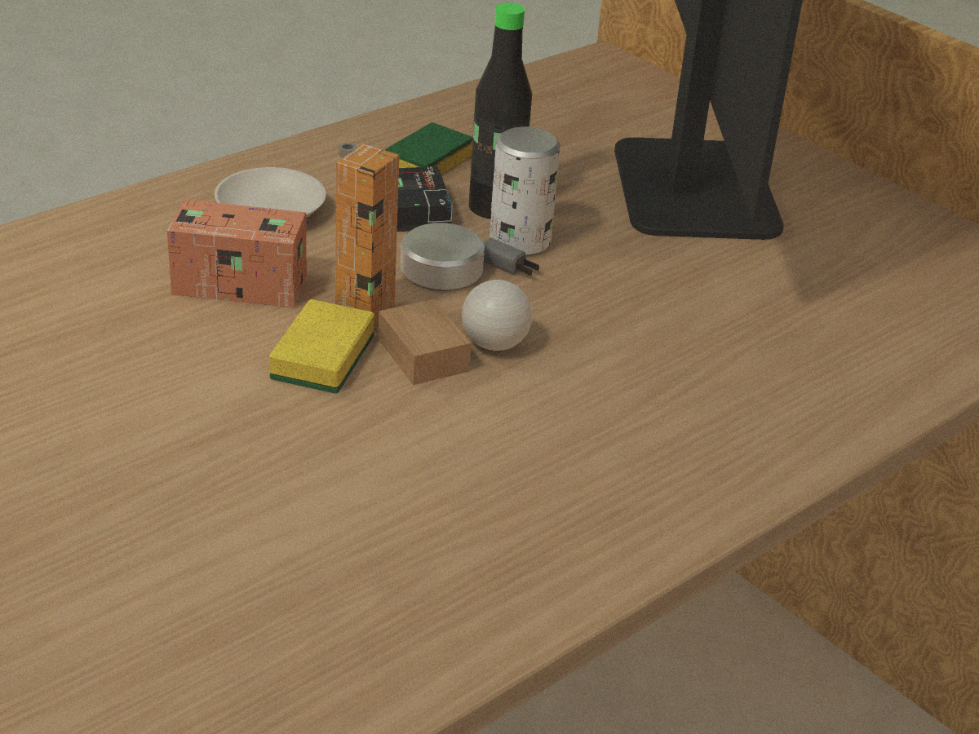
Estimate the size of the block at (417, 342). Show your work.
True size ≈ 7.3 cm
Edges: (386, 350), (461, 332)
Size in the image = √((461 - 386)² + (350 - 332)²) = 77 px
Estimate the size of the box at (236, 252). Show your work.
True size ≈ 13.4 cm
Edges: (168, 245), (306, 260)
Size in the image = √((306 - 168)² + (260 - 245)²) = 139 px
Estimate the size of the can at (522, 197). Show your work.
True size ≈ 12.6 cm
Edges: (518, 249), (529, 127)
Size in the image = √((529 - 518)² + (249 - 127)²) = 122 px
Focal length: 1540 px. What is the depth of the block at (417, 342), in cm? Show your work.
Depth = focal length × true size / size in the image = 1540 × 7.3 / 77 = 146.0 cm
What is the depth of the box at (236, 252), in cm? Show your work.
Depth = focal length × true size / size in the image = 1540 × 13.4 / 139 = 148.5 cm
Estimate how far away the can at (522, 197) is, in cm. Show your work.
Depth = focal length × true size / size in the image = 1540 × 12.6 / 122 = 159.0 cm
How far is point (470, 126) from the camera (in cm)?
186.5
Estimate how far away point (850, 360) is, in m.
1.499
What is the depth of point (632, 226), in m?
1.684
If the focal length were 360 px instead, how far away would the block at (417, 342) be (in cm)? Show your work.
Depth = focal length × true size / size in the image = 360 × 7.3 / 77 = 34.1 cm
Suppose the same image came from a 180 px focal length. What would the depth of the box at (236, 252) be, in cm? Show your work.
Depth = focal length × true size / size in the image = 180 × 13.4 / 139 = 17.4 cm
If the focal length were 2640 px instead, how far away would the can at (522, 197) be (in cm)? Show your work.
Depth = focal length × true size / size in the image = 2640 × 12.6 / 122 = 272.7 cm
